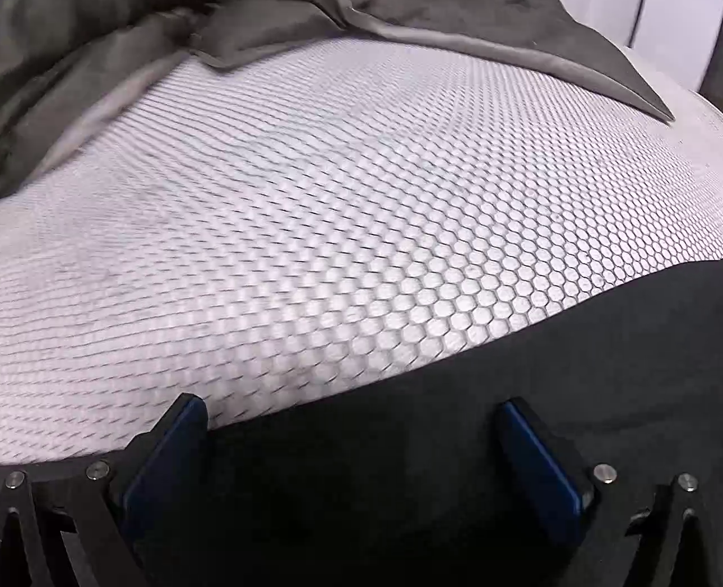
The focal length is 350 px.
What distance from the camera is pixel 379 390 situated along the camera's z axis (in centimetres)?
11.9

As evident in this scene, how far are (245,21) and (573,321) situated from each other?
0.513 metres

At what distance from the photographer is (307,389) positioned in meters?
0.122

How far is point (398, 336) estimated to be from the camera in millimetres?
130

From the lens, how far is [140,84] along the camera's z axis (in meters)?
0.335

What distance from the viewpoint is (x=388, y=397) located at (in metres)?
0.117

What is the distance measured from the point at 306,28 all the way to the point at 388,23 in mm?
110

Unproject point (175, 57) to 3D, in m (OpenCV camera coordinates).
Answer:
(-0.267, -0.348, 0.366)

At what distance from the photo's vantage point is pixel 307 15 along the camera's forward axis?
0.357 metres

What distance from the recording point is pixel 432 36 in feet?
1.208

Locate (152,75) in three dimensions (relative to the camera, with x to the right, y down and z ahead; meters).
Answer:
(-0.285, -0.307, 0.346)

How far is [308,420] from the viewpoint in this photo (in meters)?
0.114

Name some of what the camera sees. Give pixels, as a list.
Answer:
- rumpled grey blanket (52,59)
